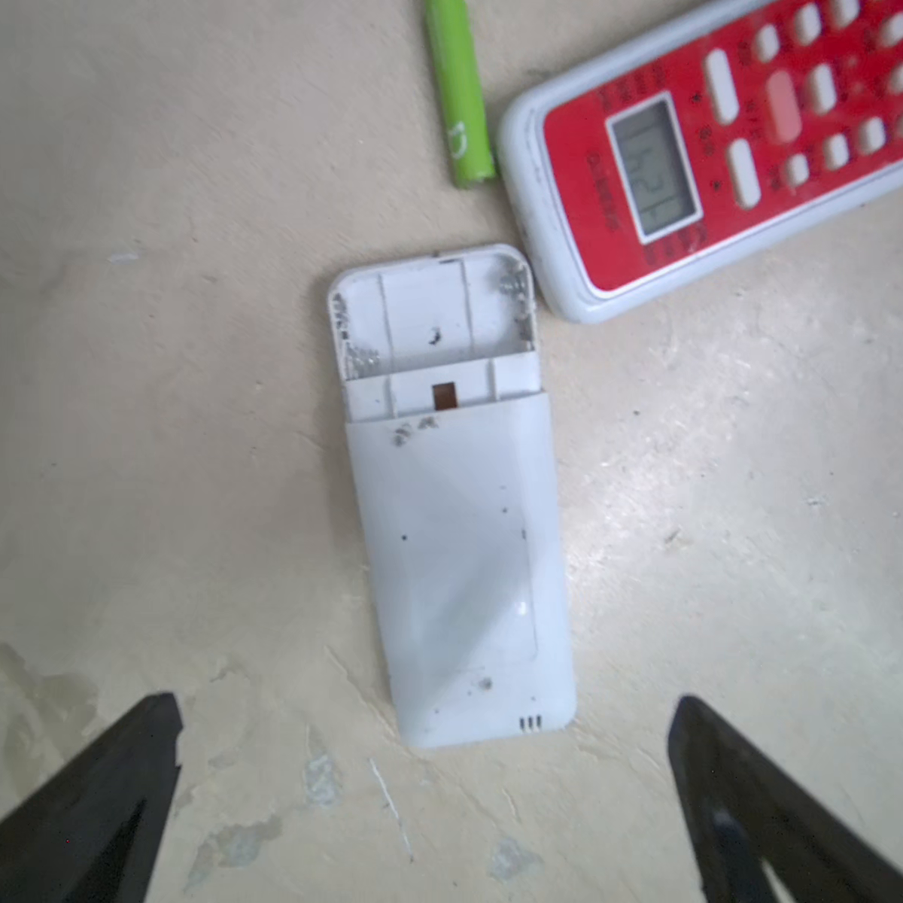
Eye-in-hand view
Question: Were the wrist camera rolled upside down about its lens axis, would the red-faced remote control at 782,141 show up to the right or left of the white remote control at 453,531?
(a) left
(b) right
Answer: (a)

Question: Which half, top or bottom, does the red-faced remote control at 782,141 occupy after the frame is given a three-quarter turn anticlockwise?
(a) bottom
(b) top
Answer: (a)

